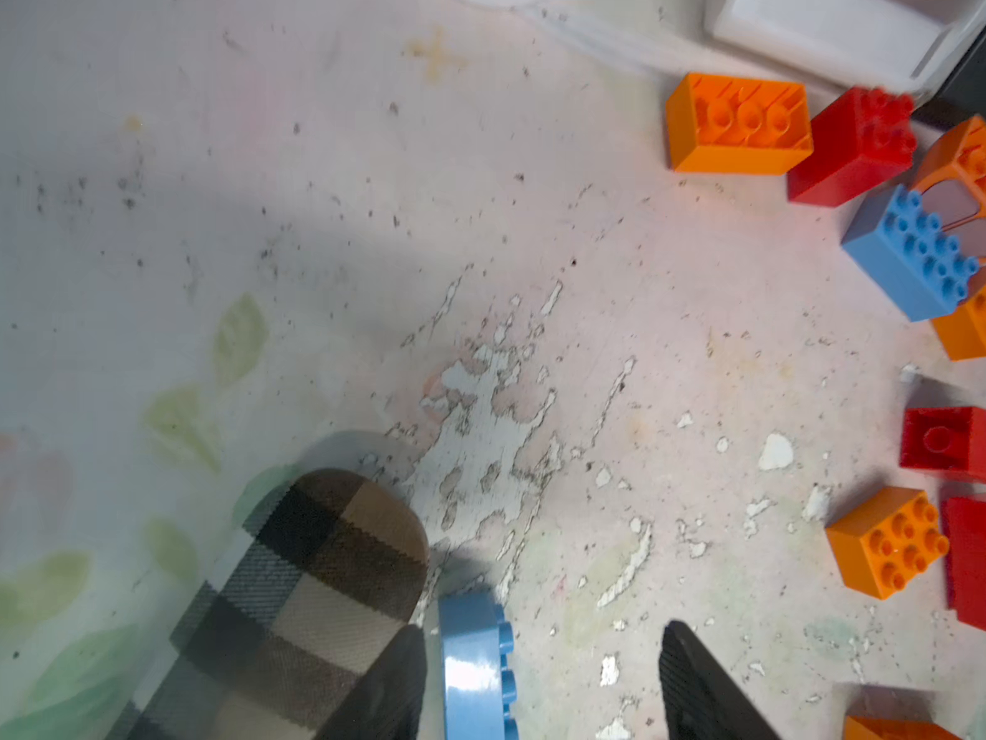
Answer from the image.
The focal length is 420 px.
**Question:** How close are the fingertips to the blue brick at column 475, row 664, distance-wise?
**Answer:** ~6.5 cm

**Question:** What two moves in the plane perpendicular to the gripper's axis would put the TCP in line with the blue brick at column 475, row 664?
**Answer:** left 2.3 cm, then down 5.4 cm

